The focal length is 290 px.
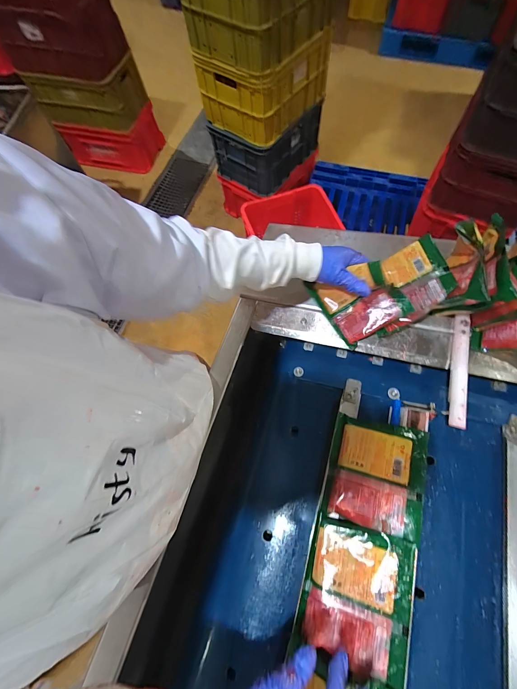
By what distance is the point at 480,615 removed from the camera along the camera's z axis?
0.343 metres

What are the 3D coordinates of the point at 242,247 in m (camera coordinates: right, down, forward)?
(-0.019, -0.140, 0.413)

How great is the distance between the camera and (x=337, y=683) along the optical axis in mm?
279

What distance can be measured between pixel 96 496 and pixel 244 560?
0.344 m

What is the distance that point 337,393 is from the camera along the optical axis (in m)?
0.491

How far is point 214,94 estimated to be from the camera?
3.801 ft

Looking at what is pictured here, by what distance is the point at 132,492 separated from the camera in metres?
0.229

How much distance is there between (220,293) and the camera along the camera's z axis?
1.393 ft

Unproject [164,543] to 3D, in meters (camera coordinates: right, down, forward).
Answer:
(-0.107, 0.231, 0.352)

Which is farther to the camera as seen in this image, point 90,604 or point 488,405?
point 488,405

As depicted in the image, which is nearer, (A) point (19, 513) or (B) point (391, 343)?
(A) point (19, 513)

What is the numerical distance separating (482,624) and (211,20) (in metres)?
1.583

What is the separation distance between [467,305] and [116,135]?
216.3 cm

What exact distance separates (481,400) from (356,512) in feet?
0.849

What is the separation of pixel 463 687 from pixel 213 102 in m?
1.701

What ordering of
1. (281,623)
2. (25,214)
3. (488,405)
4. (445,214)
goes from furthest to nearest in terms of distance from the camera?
1. (445,214)
2. (488,405)
3. (281,623)
4. (25,214)

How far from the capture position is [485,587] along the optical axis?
1.157 feet

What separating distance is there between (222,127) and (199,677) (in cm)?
166.4

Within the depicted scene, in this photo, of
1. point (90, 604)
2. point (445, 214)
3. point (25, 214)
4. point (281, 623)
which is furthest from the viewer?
point (445, 214)

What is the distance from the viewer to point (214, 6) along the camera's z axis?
90.5 cm

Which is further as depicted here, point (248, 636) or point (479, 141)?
point (479, 141)

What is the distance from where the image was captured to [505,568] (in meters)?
0.356

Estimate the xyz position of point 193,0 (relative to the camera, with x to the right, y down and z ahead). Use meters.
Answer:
(-0.205, -1.126, 0.932)
